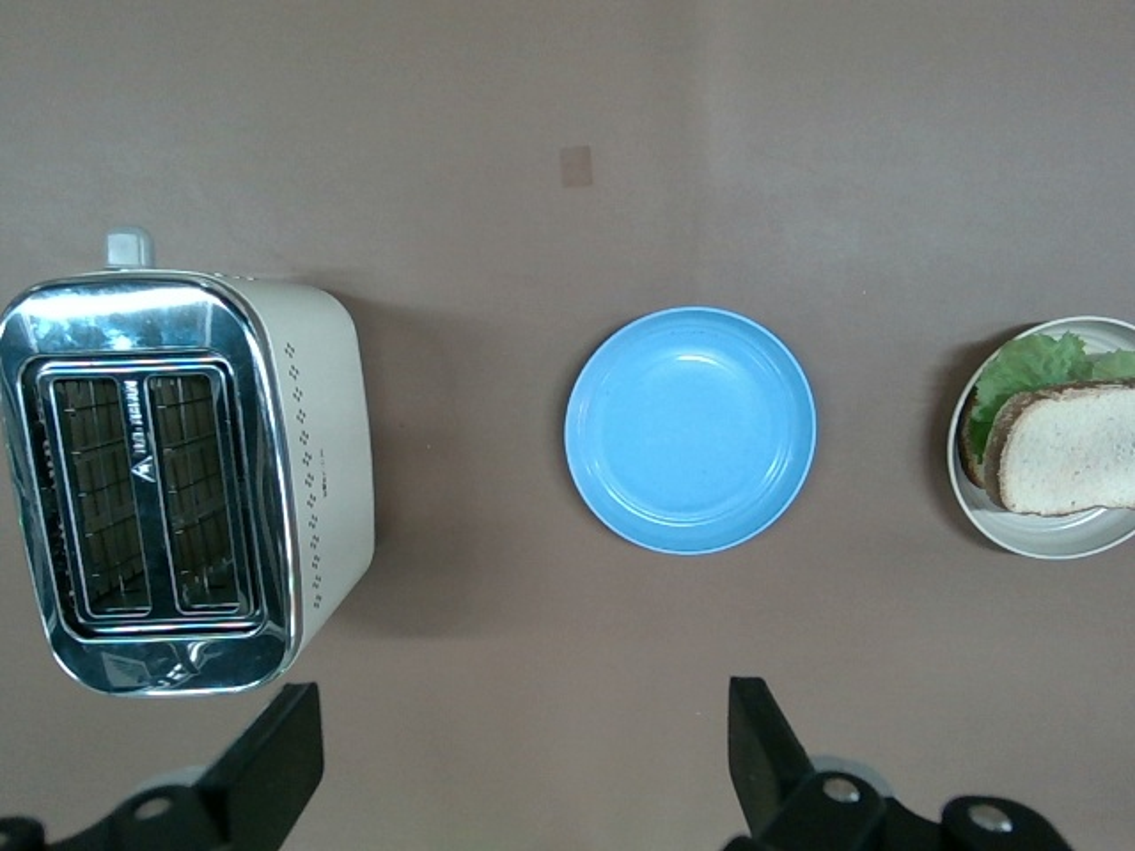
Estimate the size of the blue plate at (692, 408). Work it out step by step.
Physical size: about 19.7 cm
Edge pixels: (566, 430), (814, 430)
Apparent size = 814 - 566 = 248 px
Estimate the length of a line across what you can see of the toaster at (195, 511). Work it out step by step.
Physical size: about 24.2 cm
Edge pixels: (170, 272), (214, 692)
Apparent size = sqrt((214 - 170)^2 + (692 - 272)^2) = 422 px
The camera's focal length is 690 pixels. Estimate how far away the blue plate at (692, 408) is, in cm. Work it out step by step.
Distance = focal length * physical size / apparent size = 690 * 19.7 / 248 = 54.8 cm
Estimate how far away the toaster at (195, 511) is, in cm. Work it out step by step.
Distance = focal length * physical size / apparent size = 690 * 24.2 / 422 = 39.6 cm
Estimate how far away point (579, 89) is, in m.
0.517
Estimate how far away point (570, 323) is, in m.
0.548
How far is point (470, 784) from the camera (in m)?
0.618
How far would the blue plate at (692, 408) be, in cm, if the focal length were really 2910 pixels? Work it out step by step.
Distance = focal length * physical size / apparent size = 2910 * 19.7 / 248 = 231.2 cm
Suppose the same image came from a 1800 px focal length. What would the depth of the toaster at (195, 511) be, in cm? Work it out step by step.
Distance = focal length * physical size / apparent size = 1800 * 24.2 / 422 = 103.2 cm
